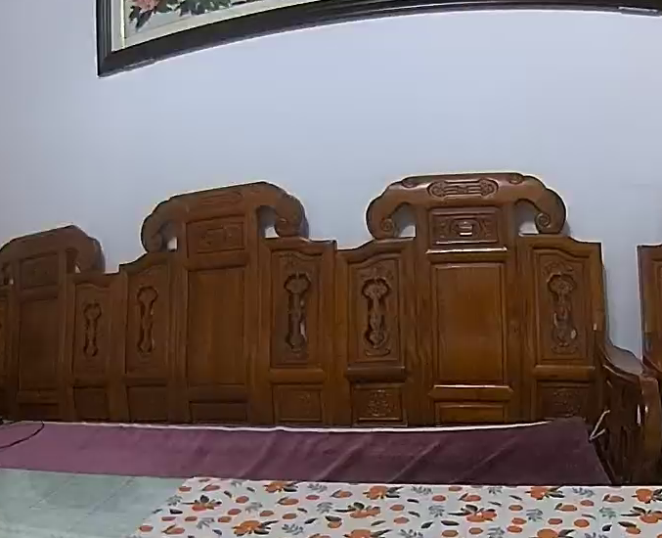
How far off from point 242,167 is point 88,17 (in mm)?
868

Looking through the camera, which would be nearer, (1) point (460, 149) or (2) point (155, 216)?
(1) point (460, 149)

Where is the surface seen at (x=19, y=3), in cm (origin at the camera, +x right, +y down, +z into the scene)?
(-118.6, -112.1, 198.3)

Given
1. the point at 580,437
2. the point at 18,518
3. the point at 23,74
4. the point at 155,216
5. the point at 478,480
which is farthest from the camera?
the point at 23,74

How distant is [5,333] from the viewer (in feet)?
6.445

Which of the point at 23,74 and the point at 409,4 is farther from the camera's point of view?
the point at 23,74

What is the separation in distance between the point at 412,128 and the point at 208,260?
689mm

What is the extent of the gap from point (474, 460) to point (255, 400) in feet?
2.194

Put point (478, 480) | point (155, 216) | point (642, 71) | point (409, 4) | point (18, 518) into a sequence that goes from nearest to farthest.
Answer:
point (18, 518) < point (478, 480) < point (642, 71) < point (409, 4) < point (155, 216)

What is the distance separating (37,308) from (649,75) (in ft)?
6.698

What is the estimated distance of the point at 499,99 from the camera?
5.111ft

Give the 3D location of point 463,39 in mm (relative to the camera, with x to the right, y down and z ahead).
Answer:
(353, -657, 1575)

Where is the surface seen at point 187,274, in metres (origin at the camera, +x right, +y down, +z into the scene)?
(-0.427, 0.006, 1.775)

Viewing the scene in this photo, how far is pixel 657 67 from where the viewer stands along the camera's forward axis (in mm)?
1432

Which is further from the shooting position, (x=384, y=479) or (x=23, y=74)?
(x=23, y=74)

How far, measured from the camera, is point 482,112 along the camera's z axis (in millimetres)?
1573

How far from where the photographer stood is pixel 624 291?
1.480m

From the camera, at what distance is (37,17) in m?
1.959

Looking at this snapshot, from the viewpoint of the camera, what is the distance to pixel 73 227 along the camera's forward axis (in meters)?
1.943

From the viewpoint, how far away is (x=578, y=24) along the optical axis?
148.5cm

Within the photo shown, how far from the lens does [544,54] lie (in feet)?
4.978

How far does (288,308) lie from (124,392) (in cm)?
59.4

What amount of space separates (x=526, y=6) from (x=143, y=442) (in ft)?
5.210
